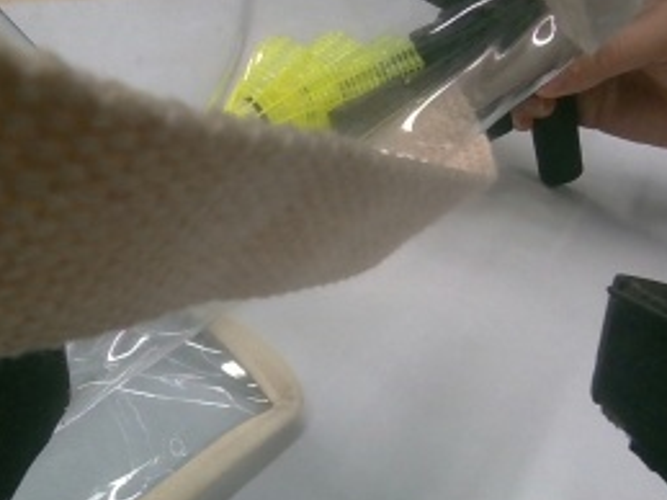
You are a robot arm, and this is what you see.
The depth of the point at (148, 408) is 159 millimetres.
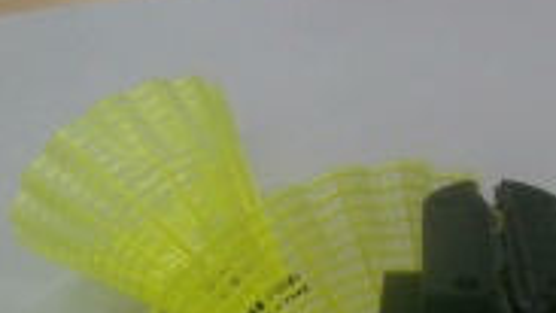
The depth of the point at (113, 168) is 166 millimetres.
